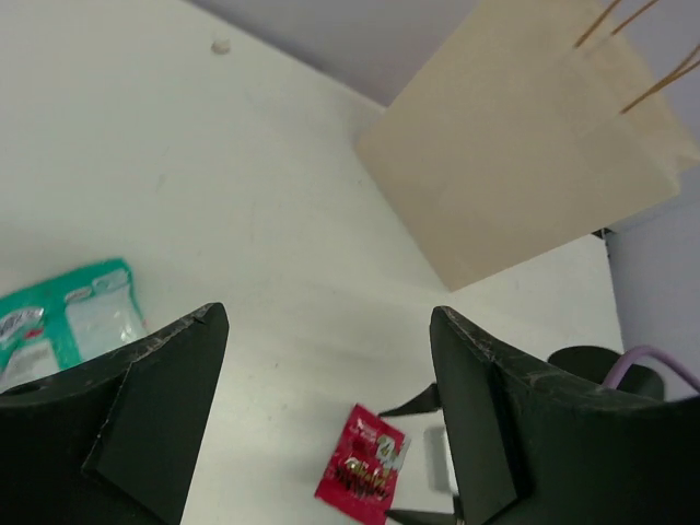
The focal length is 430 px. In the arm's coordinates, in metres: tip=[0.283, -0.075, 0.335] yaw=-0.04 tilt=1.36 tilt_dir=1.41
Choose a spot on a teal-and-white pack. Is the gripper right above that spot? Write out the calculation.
Teal-and-white pack: pixel (66, 323)
Spot straight below the gripper: (164, 411)
Error right in the picture ≈ -0.098 m
Error up in the picture ≈ 0.064 m
Picture right, in the arm's axes = (cos(yaw), sin(yaw)) = (cos(-0.04), sin(-0.04)) = (0.999, -0.040)
Picture up, in the arm's axes = (-sin(yaw), cos(yaw)) = (0.040, 0.999)
Move = error right * picture right + error up * picture up = -0.098 * (0.999, -0.040) + 0.064 * (0.040, 0.999) = (-0.095, 0.068) m
Goal = tip + move = (0.283, -0.075) + (-0.095, 0.068) = (0.188, -0.007) m
Distance to move = sqrt((-0.095)^2 + 0.068^2) = 0.117 m
Lined up (within 0.02 m)? 0.117 >= 0.02, so no
